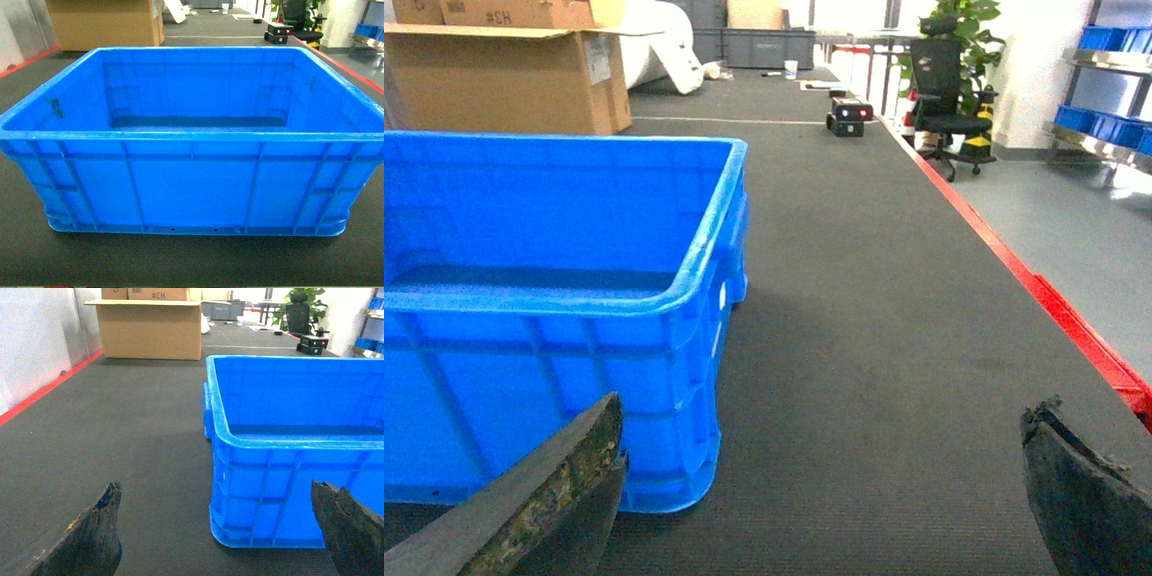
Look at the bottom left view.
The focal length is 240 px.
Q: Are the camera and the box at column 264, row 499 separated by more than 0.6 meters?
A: No.
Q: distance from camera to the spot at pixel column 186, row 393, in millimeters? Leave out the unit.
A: 796
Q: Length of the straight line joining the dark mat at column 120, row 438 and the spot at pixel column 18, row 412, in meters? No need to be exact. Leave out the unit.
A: 0.34
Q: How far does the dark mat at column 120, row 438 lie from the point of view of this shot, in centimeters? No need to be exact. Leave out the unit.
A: 55
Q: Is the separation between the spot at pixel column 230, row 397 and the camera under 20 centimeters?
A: No.
